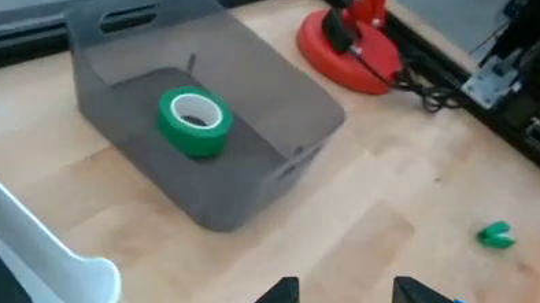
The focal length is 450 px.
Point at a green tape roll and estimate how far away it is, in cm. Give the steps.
Position in the image: (195, 119)
Edge pixels: (159, 111), (228, 134)
Span in the image = sqrt((228 - 159)**2 + (134 - 111)**2) = 73 px
True span ~ 5.9 cm
Distance = focal length * true span / span in the image = 450 * 5.9 / 73 = 36.4 cm
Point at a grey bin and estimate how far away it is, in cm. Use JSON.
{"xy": [192, 47], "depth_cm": 42.8}
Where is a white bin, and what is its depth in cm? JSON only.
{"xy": [70, 283], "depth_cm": 25.0}
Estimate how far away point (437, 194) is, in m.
0.493
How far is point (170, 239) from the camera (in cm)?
33.1
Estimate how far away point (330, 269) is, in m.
0.372
